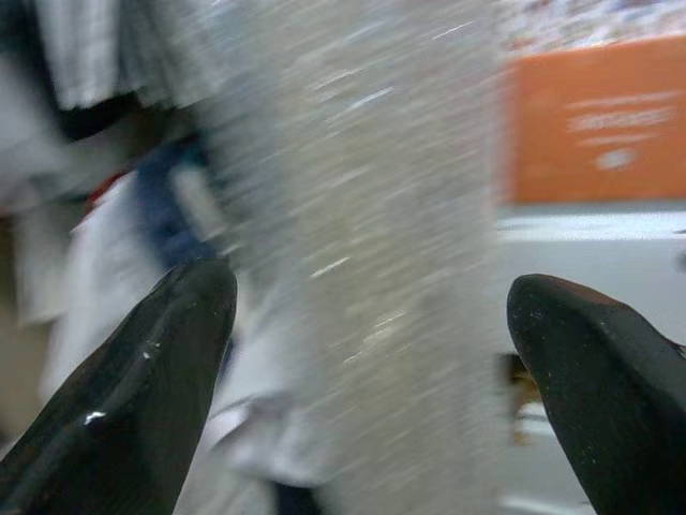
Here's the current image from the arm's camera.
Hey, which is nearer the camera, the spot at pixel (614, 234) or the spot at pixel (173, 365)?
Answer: The spot at pixel (173, 365).
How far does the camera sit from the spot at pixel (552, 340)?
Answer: 8.5 centimeters.
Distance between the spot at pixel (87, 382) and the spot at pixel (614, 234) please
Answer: 45.9 centimeters.
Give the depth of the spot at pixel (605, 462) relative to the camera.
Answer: 6.9 centimeters.
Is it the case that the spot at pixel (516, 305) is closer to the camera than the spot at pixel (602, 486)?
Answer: No.
